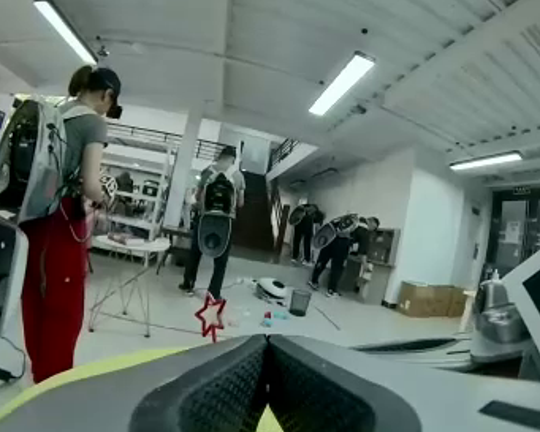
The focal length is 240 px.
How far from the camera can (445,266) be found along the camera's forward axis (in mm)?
4154

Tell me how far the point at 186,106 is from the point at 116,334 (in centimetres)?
393.1

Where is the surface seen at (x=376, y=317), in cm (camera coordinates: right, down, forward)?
(161.8, 153.8, 330.7)

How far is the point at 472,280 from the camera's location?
14.442 ft

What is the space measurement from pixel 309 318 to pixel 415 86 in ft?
10.042

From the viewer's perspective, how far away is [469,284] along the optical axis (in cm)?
442.0

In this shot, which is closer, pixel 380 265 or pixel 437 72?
pixel 437 72

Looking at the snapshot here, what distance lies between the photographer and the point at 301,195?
701.5cm

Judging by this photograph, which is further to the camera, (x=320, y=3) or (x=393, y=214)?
(x=393, y=214)

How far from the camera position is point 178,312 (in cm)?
228.8

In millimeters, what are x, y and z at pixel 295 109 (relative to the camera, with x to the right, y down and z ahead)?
(449, -1874, 4012)

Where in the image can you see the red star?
(214, 318)

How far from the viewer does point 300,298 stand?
294.0 cm

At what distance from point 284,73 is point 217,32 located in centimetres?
101.7

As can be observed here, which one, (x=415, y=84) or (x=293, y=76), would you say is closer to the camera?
(x=415, y=84)

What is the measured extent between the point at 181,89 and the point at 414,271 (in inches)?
207.98

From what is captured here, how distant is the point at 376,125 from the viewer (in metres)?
3.743

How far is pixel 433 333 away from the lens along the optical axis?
9.301 ft
